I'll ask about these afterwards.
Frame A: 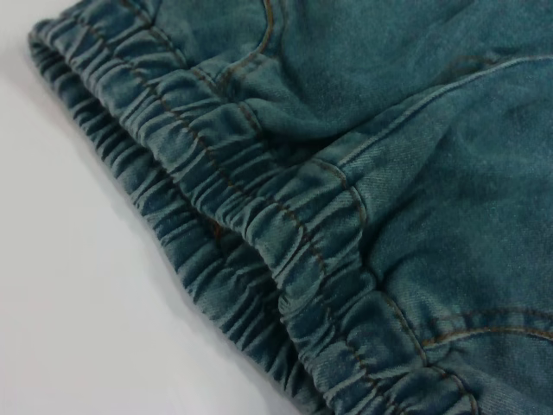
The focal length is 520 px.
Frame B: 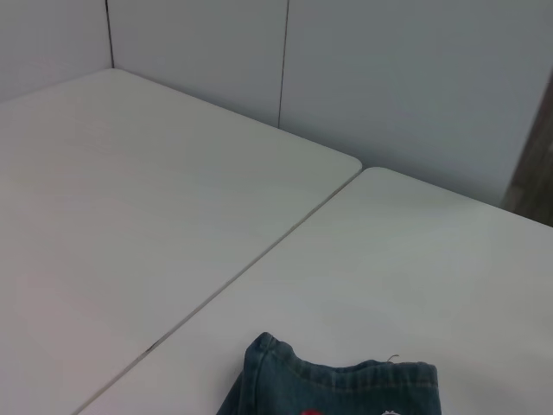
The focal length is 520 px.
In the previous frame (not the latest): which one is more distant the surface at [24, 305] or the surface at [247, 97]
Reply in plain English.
Farther: the surface at [247, 97]

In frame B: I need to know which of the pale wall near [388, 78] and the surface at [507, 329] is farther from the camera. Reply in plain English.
That would be the pale wall near [388, 78].

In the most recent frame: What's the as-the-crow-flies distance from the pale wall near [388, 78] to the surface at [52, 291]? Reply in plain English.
Best guess: 545 mm.

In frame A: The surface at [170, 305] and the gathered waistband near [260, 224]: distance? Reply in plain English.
Roughly 45 mm.

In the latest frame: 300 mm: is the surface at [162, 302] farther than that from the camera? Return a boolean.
True

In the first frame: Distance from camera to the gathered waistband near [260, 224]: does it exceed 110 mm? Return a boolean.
True

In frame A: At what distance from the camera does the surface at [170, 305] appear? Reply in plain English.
197 mm from the camera.

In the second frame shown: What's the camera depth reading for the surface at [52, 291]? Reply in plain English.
The depth is 567 mm.

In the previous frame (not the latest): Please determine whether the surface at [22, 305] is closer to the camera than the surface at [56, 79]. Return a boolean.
True

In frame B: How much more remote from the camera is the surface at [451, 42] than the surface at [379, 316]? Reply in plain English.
It's 149 mm farther away.

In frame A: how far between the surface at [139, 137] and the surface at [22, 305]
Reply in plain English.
My estimate is 72 mm.

